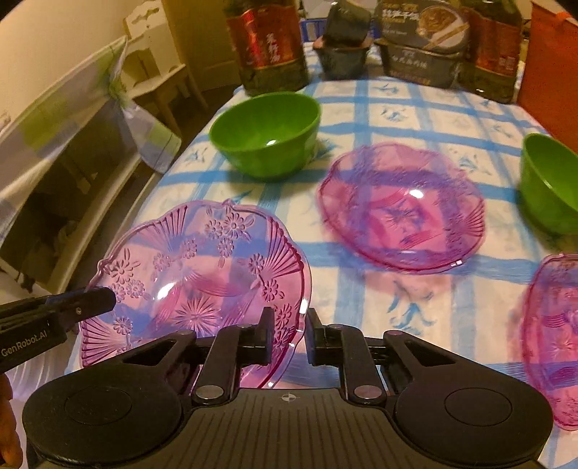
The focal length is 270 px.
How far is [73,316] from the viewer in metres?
0.128

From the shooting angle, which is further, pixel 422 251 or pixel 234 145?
pixel 234 145

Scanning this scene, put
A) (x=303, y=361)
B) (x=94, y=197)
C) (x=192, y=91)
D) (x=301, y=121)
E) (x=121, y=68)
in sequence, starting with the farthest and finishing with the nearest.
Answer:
(x=192, y=91) → (x=94, y=197) → (x=121, y=68) → (x=301, y=121) → (x=303, y=361)

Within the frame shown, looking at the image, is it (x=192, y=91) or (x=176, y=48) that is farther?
(x=192, y=91)

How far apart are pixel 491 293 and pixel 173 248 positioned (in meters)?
0.302

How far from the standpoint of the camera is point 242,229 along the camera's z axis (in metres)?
0.201

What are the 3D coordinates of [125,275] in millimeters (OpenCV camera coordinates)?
(-132, 21, 192)

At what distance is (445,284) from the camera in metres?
0.229

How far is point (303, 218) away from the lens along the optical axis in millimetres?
309

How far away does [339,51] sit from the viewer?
452 millimetres

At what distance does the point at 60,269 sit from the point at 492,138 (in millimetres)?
1072

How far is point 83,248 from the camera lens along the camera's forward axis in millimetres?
615

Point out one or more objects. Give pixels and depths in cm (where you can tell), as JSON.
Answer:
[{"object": "big green bowl", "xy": [267, 134], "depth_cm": 38.4}, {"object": "small green bowl", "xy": [549, 180]}]

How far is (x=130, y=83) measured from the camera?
126.7 cm

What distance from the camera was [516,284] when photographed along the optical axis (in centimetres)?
20.7

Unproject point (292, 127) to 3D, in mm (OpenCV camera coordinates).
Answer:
(8, -178, 368)

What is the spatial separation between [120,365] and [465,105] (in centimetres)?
61.8

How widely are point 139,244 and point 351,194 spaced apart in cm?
22.8
